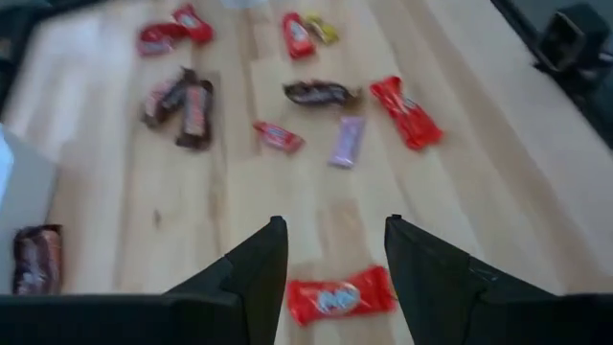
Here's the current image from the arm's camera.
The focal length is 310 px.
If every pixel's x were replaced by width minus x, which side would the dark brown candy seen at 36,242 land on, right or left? right
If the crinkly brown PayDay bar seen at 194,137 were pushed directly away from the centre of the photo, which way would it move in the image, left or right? left
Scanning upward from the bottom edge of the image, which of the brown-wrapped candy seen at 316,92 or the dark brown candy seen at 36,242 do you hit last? the brown-wrapped candy
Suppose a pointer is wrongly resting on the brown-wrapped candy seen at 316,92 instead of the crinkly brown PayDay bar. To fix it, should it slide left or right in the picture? left
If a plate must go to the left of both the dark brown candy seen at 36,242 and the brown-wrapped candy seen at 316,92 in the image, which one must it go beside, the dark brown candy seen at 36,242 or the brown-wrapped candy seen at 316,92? the dark brown candy
